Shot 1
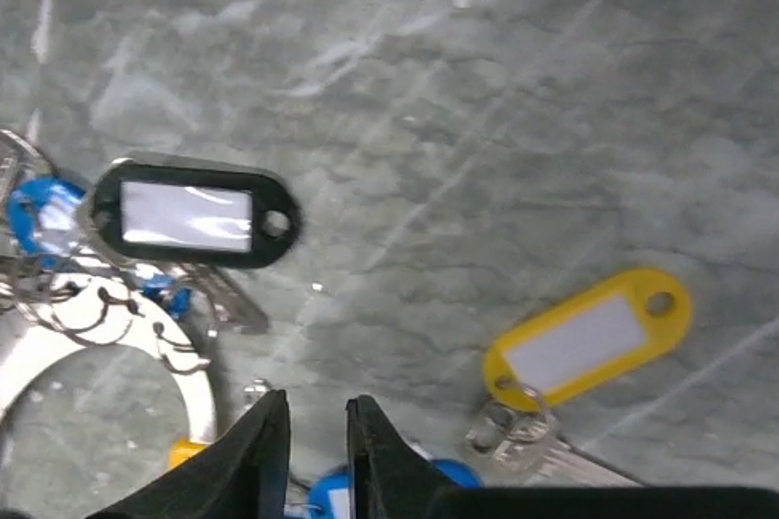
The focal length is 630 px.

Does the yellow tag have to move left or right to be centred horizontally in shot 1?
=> Left
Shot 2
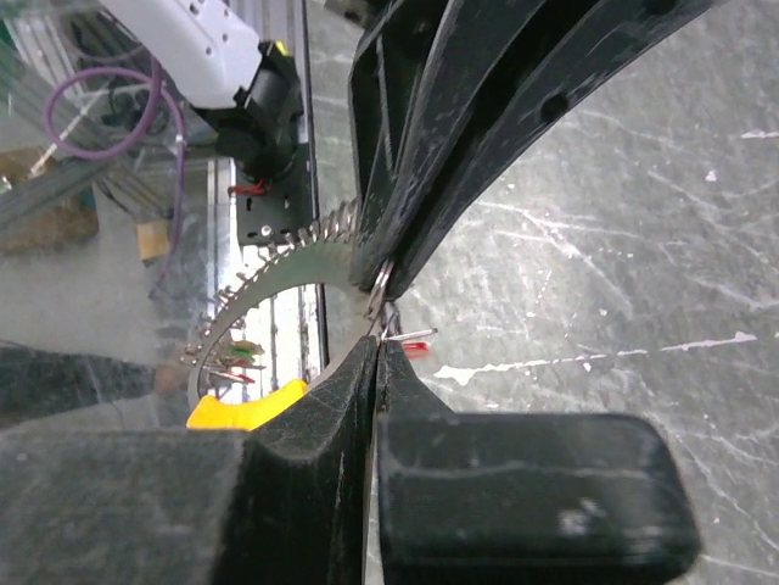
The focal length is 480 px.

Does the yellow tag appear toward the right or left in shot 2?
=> Left
